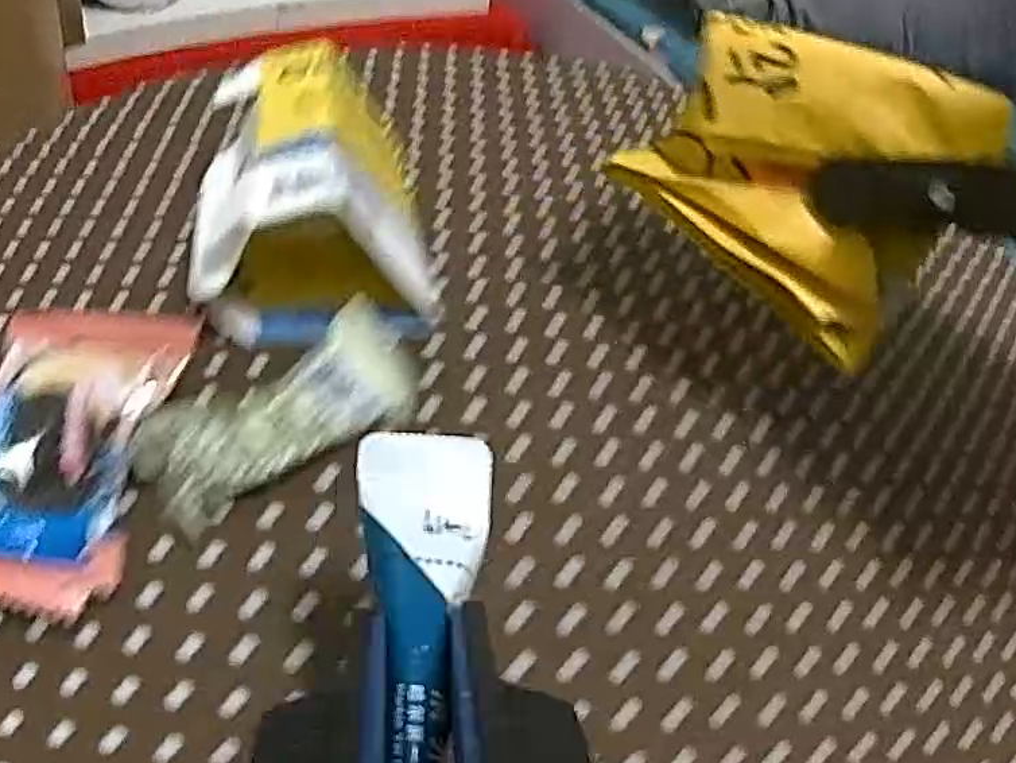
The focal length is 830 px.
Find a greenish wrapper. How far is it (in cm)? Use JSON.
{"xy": [266, 428], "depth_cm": 20.1}
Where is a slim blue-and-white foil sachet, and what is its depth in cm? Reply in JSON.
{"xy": [423, 603], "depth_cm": 11.4}
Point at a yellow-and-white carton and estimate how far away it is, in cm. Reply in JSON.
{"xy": [306, 197], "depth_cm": 20.1}
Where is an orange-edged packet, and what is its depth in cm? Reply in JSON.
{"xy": [37, 468], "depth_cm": 17.9}
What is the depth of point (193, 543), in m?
0.189
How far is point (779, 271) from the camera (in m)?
0.201
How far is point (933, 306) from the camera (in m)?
0.270
